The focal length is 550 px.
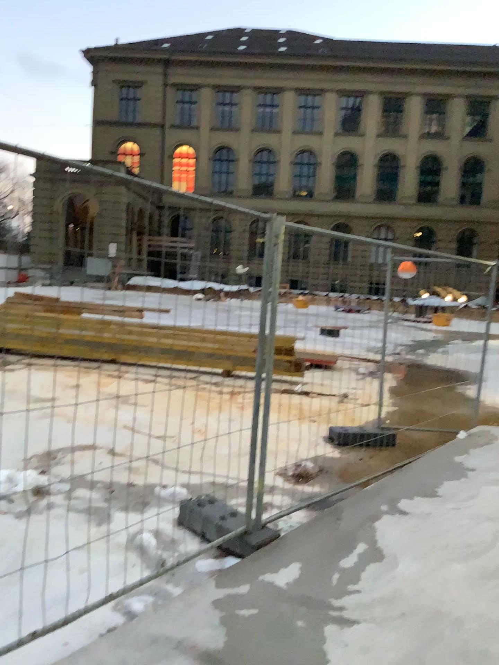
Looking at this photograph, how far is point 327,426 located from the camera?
12.5 ft

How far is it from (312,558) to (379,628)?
0.61 meters

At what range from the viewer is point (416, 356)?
15.2 ft

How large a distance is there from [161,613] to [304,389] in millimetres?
1568

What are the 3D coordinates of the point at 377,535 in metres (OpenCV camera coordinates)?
(0.76, 1.25, 3.29)

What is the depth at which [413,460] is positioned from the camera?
4621 millimetres

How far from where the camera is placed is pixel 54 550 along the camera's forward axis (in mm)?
3008

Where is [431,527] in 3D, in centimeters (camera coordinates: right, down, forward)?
(113, 125, 341)

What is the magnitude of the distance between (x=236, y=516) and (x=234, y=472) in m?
0.31

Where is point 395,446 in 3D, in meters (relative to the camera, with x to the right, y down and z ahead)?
(1.22, 1.02, 4.61)

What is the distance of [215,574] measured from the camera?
2.86 metres

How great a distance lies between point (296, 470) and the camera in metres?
3.60

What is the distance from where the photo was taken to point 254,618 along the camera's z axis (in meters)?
2.49

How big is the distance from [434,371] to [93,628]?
352 centimetres

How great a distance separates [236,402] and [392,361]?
1817 millimetres

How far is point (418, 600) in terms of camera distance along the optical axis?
2664 millimetres

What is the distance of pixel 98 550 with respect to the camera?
3.05 m
